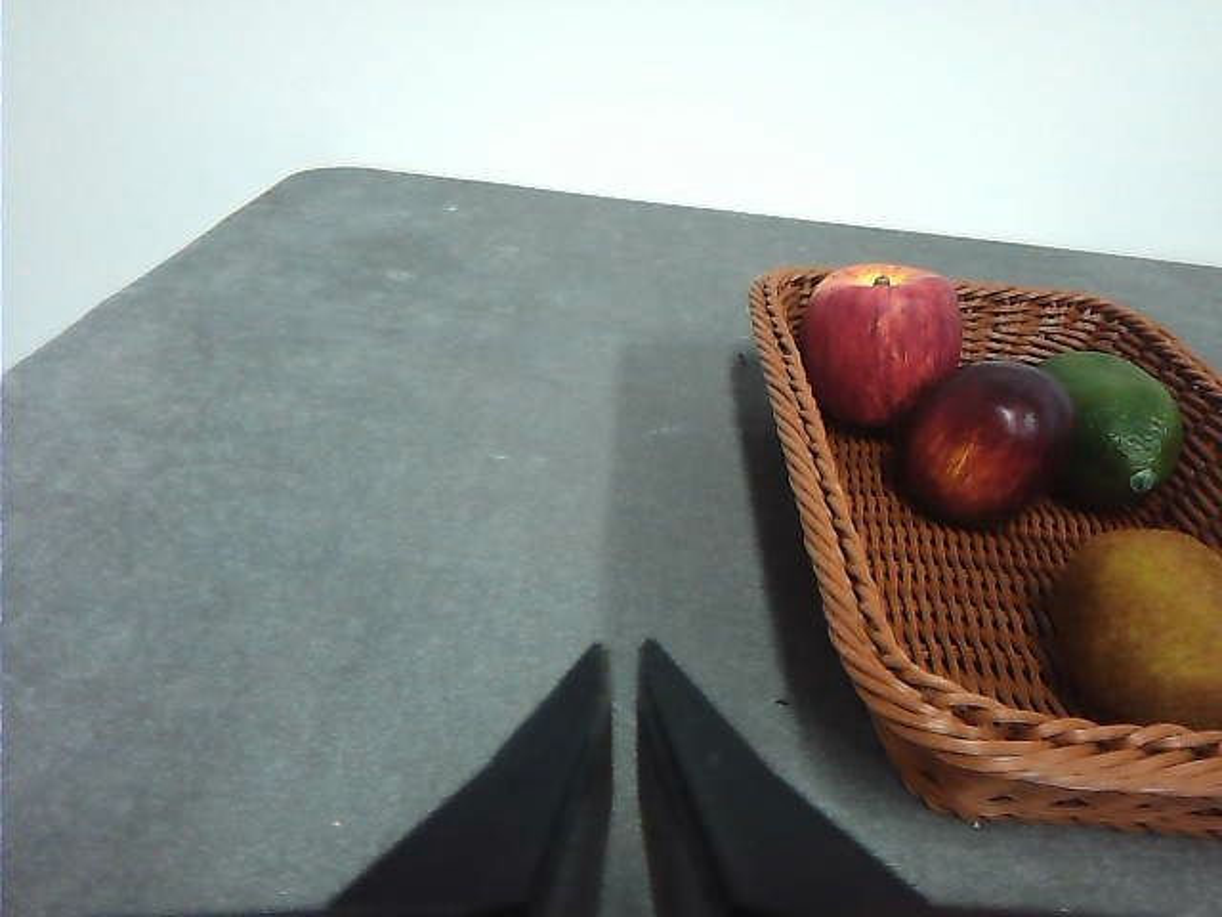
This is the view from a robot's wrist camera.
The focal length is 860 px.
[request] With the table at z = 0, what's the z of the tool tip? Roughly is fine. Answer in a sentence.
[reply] The fingertips are 5 inches off the table.
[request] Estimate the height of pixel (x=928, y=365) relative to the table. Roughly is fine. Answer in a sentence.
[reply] Pixel (x=928, y=365) is 2 inches above the table.
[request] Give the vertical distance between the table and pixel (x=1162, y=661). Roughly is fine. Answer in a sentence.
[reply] Measured up from the table, pixel (x=1162, y=661) is at 2 inches.
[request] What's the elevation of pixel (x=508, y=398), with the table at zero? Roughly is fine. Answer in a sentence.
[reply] Pixel (x=508, y=398) is 0 inches above the table.
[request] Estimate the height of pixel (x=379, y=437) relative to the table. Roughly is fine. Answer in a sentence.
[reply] Measured up from the table, pixel (x=379, y=437) is at 0 inches.
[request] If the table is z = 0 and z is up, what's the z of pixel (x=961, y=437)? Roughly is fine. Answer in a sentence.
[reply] Measured up from the table, pixel (x=961, y=437) is at 2 inches.
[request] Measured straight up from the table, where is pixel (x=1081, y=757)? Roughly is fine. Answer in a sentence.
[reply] Pixel (x=1081, y=757) is 2 inches above the table.
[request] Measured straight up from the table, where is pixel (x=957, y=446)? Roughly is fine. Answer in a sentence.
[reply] Pixel (x=957, y=446) is 2 inches above the table.
